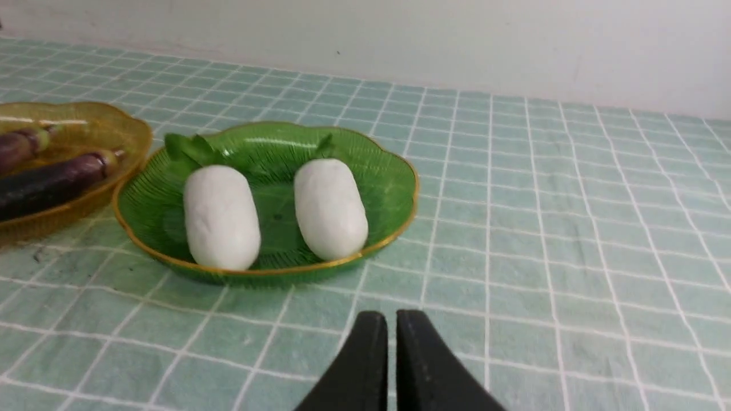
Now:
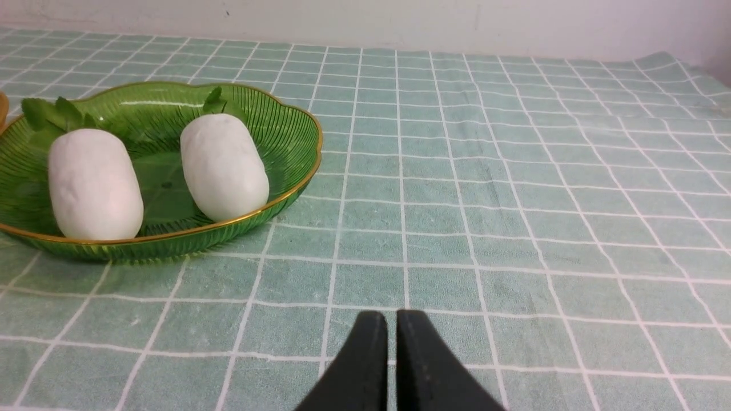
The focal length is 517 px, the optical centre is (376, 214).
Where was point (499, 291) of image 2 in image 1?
[578, 352]
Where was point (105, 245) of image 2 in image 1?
[230, 275]
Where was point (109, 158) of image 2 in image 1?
[237, 196]
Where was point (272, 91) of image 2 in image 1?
[372, 131]
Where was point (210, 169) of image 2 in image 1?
[319, 211]
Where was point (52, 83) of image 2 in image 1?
[183, 111]
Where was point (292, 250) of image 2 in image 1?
[383, 289]
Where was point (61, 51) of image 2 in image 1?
[191, 81]
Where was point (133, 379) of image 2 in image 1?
[245, 393]
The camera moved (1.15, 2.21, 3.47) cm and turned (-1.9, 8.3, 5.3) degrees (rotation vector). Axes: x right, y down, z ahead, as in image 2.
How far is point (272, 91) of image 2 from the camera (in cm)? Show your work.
Match in image 1: (372, 131)
Lens distortion: small
Without the rotation = (372, 131) rotated by (1.9, -8.3, -5.3) degrees = (288, 116)
Parallax in y = 116 - 91 = 25 px
Pixels from centre = 116 - 214 = -98 px
Depth = (focal length · move down - pixels from centre · move ahead) / parallax = (517 · 2.21 - (-98) · 3.47) / 25 = (1142.57 - (-340.06)) / 25 = 1482.63 / 25 = 59.3 cm
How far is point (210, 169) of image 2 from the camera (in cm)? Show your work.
Match in image 1: (319, 211)
Lens distortion: small
Without the rotation = (319, 211) rotated by (1.9, -8.3, -5.3) degrees = (241, 202)
Parallax in y = 202 - 169 = 33 px
Pixels from centre = 202 - 214 = -12 px
Depth = (focal length · move down - pixels from centre · move ahead) / parallax = (517 · 2.21 - (-12) · 3.47) / 33 = (1142.57 - (-41.64)) / 33 = 1184.21 / 33 = 35.9 cm
